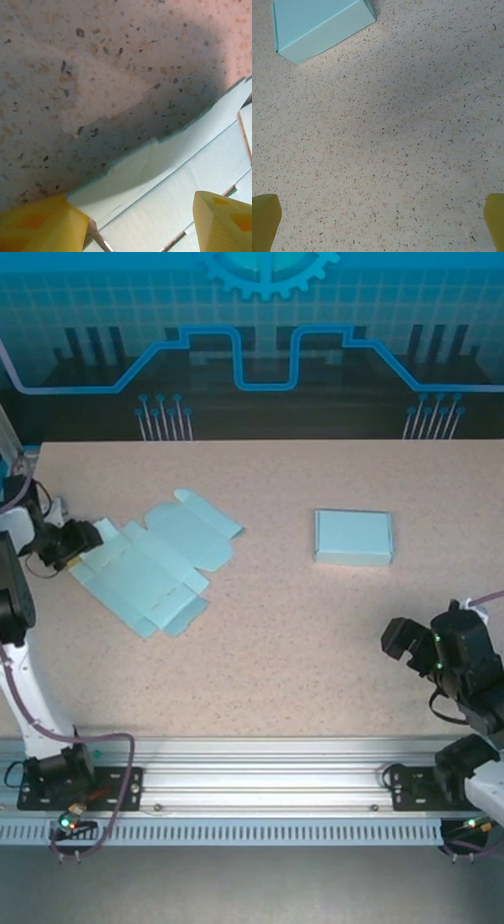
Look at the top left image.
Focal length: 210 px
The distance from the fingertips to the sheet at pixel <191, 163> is 0.037 meters.
